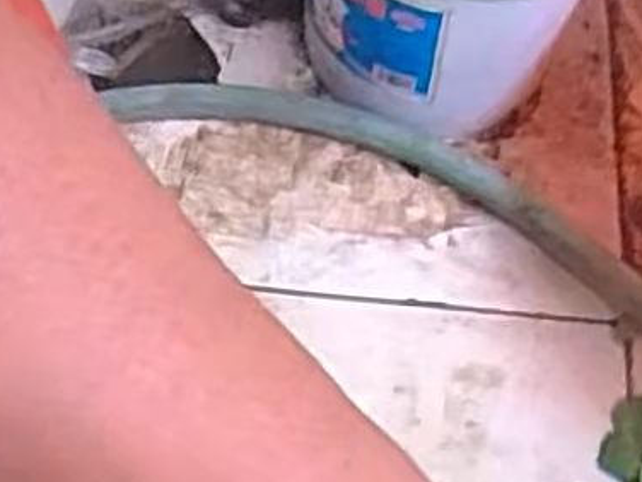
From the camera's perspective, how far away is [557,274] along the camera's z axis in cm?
73.8

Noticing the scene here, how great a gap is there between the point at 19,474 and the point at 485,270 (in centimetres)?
56.3

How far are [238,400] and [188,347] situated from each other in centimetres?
1.3

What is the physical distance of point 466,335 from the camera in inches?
28.43

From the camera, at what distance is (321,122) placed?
0.77m

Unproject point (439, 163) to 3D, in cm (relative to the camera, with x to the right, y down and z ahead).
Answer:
(7.6, -5.0, 76.7)

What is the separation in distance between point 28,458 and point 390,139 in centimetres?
59.0

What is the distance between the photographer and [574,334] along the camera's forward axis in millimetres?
725

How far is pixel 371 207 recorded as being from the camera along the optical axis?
757mm

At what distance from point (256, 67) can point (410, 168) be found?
13.4cm

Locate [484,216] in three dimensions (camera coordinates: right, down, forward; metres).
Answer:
(0.102, -0.016, 0.756)

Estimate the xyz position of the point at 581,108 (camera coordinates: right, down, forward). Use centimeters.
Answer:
(17.1, -8.7, 79.2)

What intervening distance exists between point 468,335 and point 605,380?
0.273ft

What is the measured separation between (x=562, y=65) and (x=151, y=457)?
0.66 meters

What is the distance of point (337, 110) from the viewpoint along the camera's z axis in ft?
2.52

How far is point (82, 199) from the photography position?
204 millimetres

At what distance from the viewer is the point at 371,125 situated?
0.77 metres

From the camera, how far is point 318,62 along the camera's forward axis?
2.629 ft
